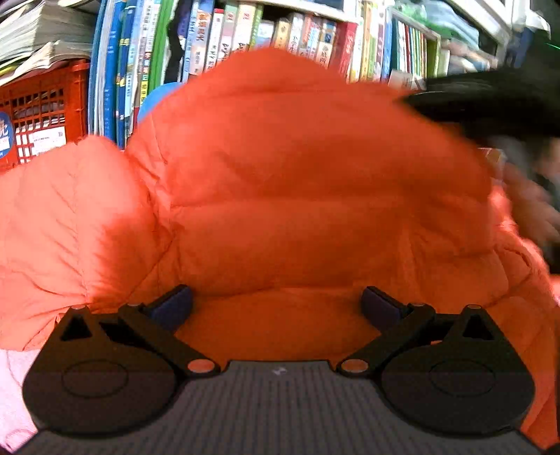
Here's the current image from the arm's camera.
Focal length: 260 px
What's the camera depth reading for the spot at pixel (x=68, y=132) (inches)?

About 9.3 in.

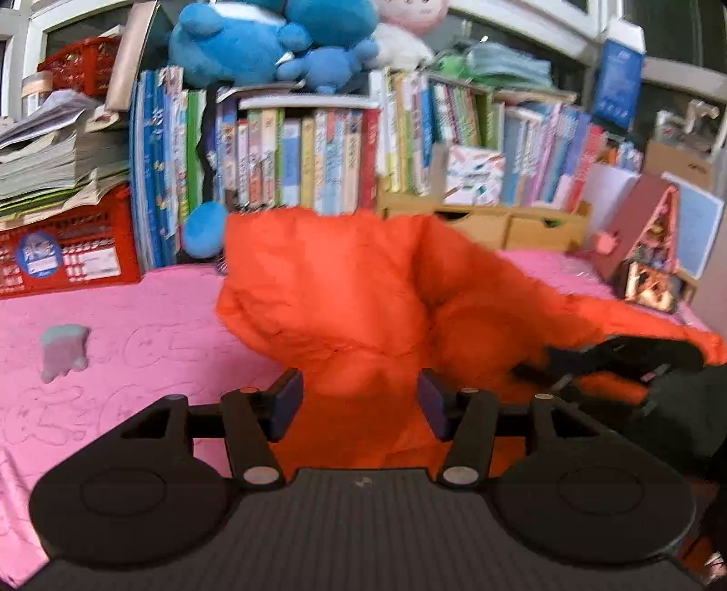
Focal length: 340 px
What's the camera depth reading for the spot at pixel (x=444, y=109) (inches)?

About 20.0 in.

